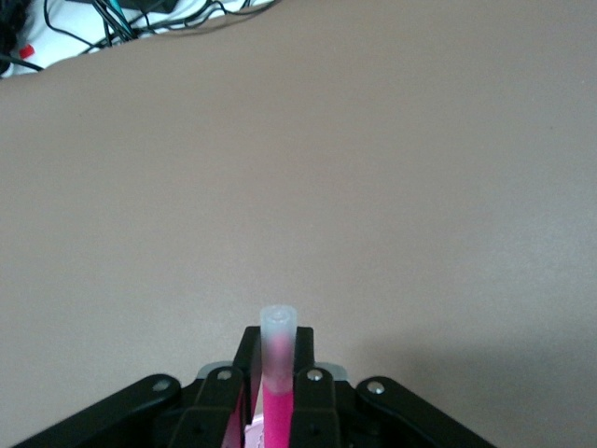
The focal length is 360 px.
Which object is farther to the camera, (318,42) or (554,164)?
(318,42)

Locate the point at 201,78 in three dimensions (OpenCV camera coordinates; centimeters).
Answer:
(-11.4, -16.9, 40.8)

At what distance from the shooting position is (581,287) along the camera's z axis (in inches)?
11.10

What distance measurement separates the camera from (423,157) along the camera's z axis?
1.104 feet

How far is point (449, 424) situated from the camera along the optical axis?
0.09m

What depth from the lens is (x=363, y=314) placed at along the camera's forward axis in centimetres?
30.2

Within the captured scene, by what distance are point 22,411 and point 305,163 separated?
0.34 meters

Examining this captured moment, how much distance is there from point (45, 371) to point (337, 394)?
0.34 meters

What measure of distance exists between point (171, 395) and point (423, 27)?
1.363ft

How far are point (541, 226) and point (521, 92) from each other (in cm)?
13.3

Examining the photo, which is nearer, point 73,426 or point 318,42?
point 73,426

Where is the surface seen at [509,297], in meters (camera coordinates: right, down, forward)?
(0.167, 0.056, 0.288)

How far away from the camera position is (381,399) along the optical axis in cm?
10.5

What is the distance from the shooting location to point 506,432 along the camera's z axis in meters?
0.26

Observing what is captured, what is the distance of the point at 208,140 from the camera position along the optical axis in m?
0.38

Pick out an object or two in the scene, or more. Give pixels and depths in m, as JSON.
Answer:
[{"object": "pink marker", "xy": [277, 410], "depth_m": 0.158}]

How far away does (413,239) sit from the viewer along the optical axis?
31.5 centimetres

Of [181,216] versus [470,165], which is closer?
[470,165]
